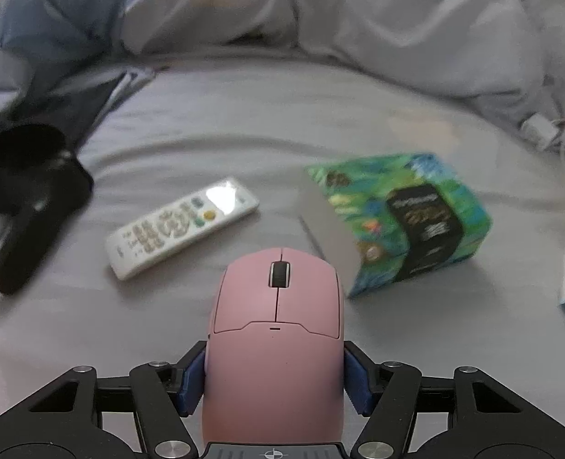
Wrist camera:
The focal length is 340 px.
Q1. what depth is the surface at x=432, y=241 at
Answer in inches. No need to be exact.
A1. 8

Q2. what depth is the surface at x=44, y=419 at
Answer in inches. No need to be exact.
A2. 2

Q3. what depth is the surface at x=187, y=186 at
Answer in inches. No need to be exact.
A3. 11

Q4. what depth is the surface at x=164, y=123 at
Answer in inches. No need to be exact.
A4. 15

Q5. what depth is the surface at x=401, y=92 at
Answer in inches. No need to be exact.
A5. 18

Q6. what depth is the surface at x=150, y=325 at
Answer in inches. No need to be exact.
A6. 8

